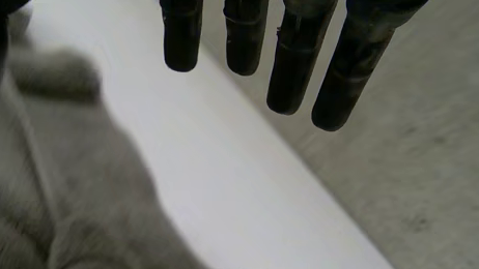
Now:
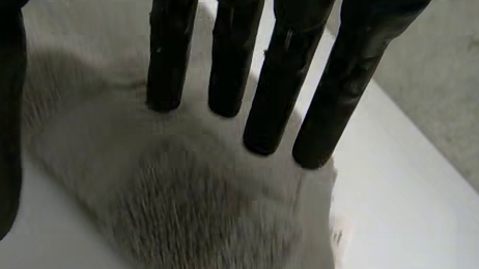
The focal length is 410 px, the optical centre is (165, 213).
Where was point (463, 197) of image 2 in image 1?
out of view
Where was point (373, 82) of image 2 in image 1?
out of view
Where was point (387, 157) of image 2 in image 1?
out of view
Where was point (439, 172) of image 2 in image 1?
out of view
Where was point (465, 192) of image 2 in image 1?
out of view
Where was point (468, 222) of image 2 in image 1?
out of view
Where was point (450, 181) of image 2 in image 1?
out of view
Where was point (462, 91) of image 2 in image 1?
out of view
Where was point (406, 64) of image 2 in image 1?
out of view
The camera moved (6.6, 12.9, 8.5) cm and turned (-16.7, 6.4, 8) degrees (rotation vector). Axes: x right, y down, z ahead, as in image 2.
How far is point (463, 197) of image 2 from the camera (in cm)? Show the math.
Match in image 1: out of view, so can't triangulate
Depth ≈ 52.7 cm
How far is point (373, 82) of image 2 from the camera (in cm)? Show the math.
Match in image 1: out of view, so can't triangulate
Depth ≈ 55.0 cm
